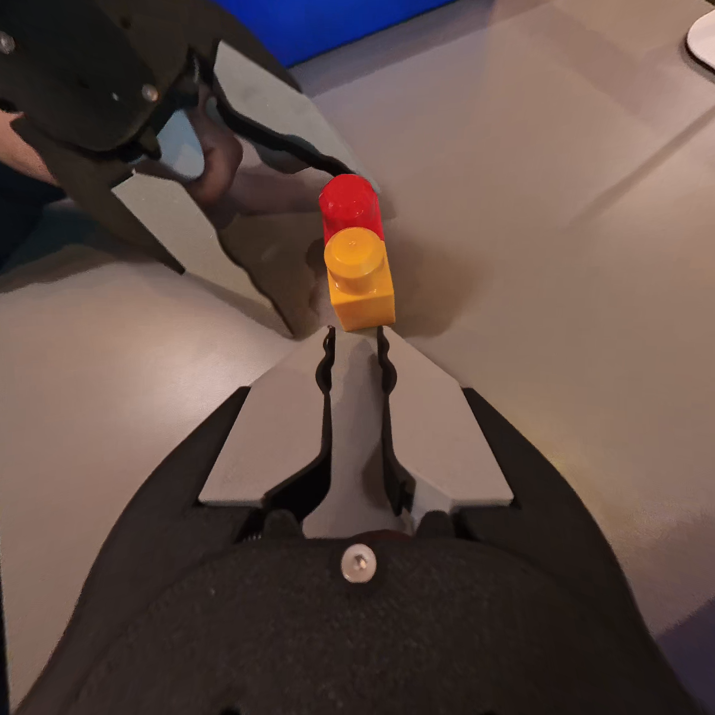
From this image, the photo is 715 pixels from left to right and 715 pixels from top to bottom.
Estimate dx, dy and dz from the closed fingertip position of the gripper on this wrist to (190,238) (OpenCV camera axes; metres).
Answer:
(-0.079, -0.042, -0.010)

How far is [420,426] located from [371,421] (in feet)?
0.287

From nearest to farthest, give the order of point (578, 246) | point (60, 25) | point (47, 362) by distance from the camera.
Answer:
point (60, 25)
point (578, 246)
point (47, 362)

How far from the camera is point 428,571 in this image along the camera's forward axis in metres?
0.049

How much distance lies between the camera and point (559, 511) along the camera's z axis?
6.2 centimetres

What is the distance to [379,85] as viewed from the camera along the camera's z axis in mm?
238

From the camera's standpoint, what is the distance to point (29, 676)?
0.153 metres

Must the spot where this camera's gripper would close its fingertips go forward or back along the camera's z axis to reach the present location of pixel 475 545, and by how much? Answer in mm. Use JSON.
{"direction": "back", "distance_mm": 100}

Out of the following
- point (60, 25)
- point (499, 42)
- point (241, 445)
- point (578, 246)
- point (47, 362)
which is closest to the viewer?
point (241, 445)

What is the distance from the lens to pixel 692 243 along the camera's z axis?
16.9 cm

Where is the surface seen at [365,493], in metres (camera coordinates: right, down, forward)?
(0.004, 0.071, 0.156)

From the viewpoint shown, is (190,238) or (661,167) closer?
(190,238)

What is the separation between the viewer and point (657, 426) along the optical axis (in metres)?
0.146

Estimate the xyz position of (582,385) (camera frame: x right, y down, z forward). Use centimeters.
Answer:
(11.7, 1.4, 15.6)

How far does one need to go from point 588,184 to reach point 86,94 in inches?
10.29

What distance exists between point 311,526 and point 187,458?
106 mm

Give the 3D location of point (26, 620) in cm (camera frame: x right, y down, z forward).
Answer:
(-17.7, 14.1, 16.1)

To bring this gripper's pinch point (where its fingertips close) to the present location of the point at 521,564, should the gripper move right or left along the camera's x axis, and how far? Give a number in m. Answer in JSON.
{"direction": "right", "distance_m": 0.028}

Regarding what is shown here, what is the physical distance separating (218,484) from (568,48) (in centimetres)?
35.4

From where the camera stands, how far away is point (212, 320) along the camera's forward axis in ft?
0.652

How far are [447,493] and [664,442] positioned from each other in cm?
15.1

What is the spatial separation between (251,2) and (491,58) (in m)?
0.179

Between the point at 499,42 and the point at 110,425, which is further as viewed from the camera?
the point at 499,42

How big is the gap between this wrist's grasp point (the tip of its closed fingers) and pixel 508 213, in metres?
0.129

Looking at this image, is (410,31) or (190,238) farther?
(410,31)

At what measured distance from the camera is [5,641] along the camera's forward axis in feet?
0.529

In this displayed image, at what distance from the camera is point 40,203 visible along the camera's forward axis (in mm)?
230
